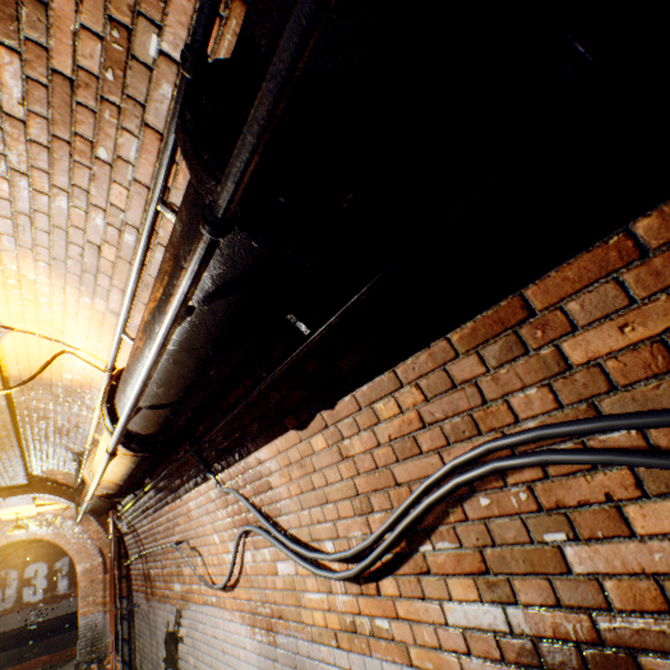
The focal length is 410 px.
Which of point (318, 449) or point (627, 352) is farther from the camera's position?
point (318, 449)

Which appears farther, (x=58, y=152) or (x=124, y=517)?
(x=124, y=517)

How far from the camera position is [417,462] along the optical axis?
1.77 meters

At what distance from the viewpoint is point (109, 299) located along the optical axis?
269cm

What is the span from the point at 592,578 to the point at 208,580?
402 cm

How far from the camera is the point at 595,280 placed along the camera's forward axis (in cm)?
114

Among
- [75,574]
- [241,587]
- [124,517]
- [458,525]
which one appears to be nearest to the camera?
[458,525]

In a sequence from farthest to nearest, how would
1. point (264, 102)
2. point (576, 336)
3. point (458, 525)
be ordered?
point (458, 525) → point (576, 336) → point (264, 102)

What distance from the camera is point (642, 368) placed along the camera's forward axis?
1.11m

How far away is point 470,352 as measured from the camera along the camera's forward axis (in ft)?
4.83

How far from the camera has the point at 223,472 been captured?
3.45m

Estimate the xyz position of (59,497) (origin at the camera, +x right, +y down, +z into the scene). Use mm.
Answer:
(-5902, 3458, 8491)

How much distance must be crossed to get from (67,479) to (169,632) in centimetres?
453

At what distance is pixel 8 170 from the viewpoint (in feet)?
6.26

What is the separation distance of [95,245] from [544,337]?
91.8 inches

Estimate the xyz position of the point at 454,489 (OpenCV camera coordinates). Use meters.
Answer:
(0.44, 0.58, 1.56)

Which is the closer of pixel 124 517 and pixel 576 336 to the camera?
pixel 576 336

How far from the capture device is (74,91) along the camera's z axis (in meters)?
1.57

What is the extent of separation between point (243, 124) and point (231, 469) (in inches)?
118

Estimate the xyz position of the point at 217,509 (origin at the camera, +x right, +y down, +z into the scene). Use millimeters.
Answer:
(-1103, 1626, 3781)

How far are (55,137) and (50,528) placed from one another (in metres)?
15.2

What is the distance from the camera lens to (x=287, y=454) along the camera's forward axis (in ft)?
8.50

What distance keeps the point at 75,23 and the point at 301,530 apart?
108 inches
